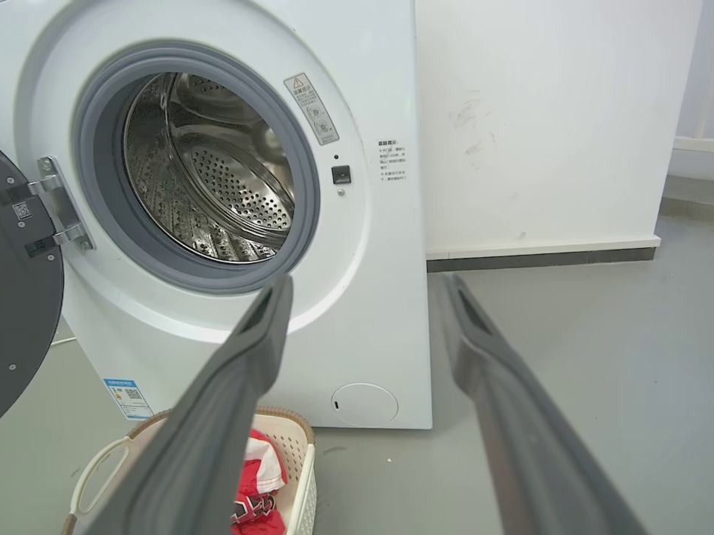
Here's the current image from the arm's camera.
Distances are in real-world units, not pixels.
[request] distance the point at column 579, row 365 and the point at column 107, row 130
No need to be exact.
[reply] 94 centimetres.
[request] How much further from the camera does the point at column 474, row 231 appear to be than the point at column 4, row 159? No need to be exact.
[reply] 65 centimetres.
[request] What's the z-distance of the point at column 134, row 200 from the camera? No need to be exact.
[reply] 58 centimetres.
[request] So how far away from us is the point at column 107, row 130 in this picture? No need to be exact.
[reply] 49 centimetres.
[request] Work out how far the point at column 469, row 469 is from the camera's viewpoint. No need to be exact.
[reply] 60 centimetres.
[request] How distant is the point at column 4, row 159 from the point at column 469, row 469? No need to be exact.
[reply] 80 centimetres.
[request] How far into the scene is the point at column 79, row 428, counting from the camera? No need to be exact.
[reply] 78 centimetres.
